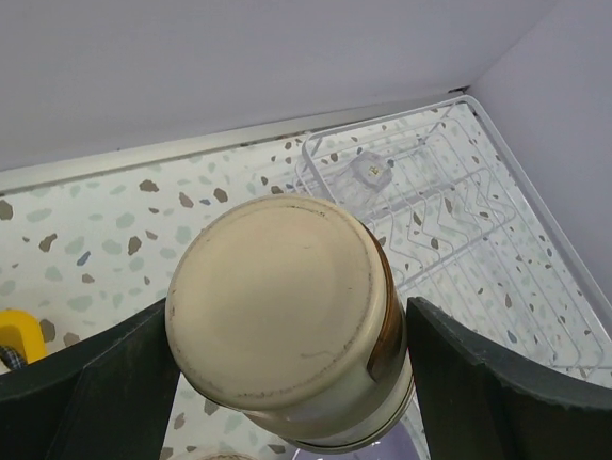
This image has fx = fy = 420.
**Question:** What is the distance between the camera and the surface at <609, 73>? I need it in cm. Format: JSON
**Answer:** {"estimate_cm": 62}

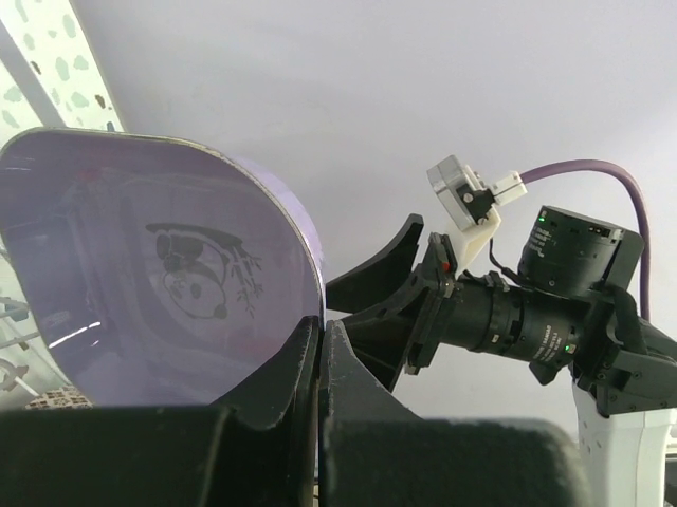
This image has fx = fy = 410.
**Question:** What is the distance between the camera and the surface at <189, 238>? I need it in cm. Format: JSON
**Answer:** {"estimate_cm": 16}

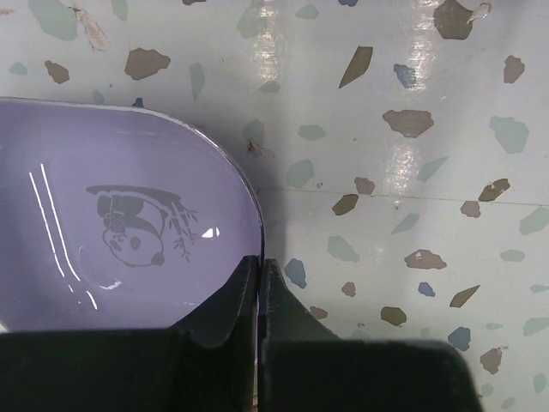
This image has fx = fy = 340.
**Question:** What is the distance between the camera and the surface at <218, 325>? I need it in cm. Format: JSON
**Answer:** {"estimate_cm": 8}

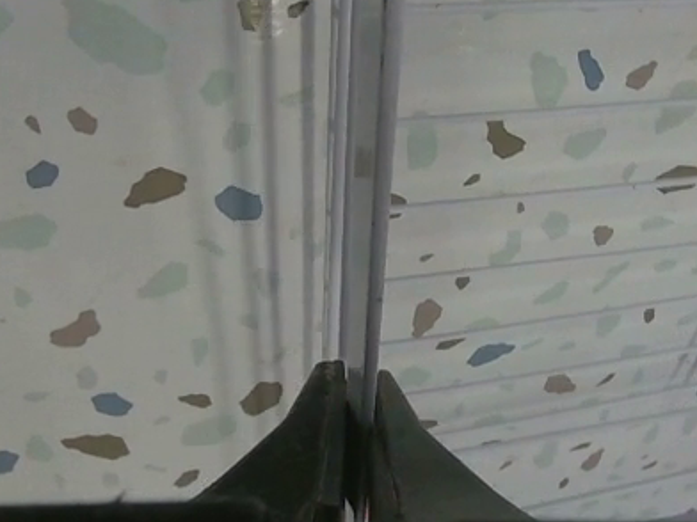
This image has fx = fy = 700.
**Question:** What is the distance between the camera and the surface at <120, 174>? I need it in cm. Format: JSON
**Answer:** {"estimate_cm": 20}

